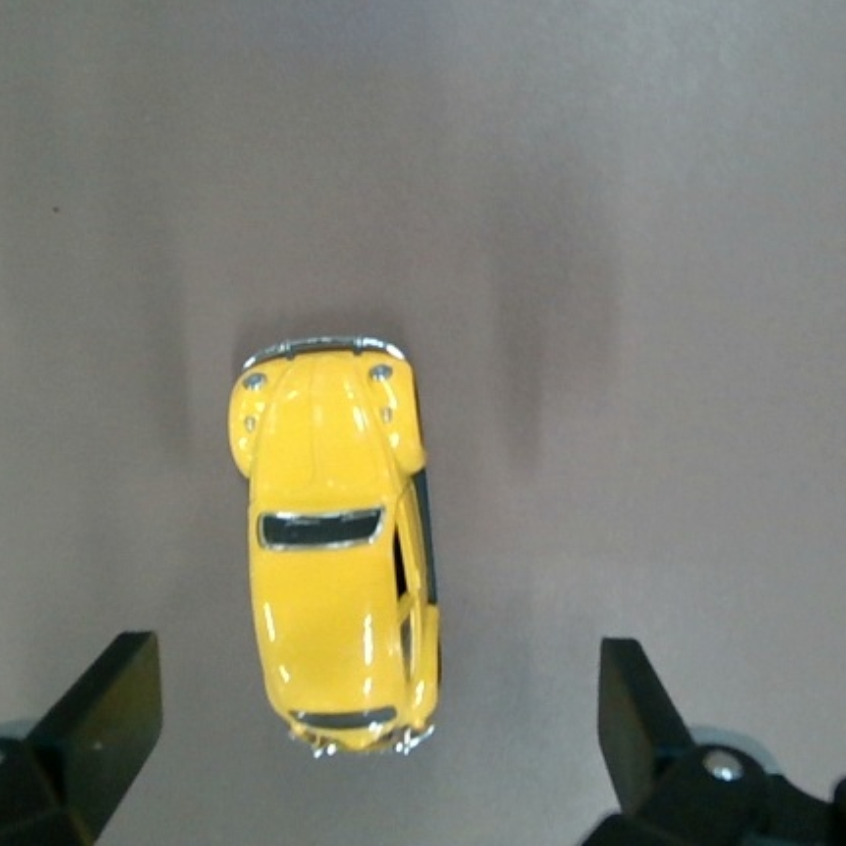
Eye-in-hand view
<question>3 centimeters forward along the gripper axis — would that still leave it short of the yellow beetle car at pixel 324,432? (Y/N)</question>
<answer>N</answer>
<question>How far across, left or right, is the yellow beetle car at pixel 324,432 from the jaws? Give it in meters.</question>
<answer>0.014 to the left</answer>
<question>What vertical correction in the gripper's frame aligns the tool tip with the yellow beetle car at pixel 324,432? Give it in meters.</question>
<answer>0.047 up</answer>
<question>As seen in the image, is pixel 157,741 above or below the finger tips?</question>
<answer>below</answer>
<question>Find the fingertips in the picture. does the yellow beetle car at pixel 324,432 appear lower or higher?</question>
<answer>higher</answer>
